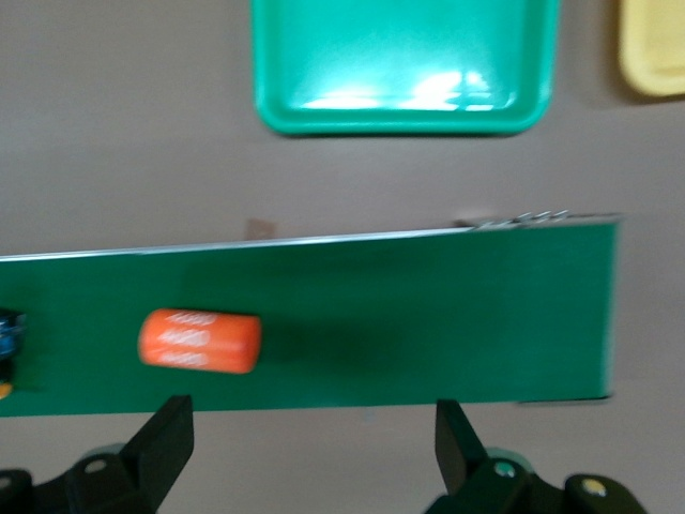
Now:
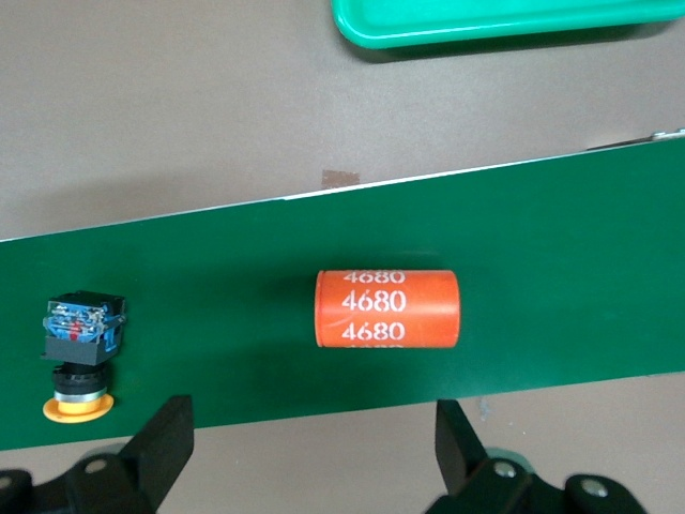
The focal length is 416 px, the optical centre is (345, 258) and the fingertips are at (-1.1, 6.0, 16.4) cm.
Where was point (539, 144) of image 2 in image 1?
[421, 212]
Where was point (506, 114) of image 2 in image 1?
[396, 187]
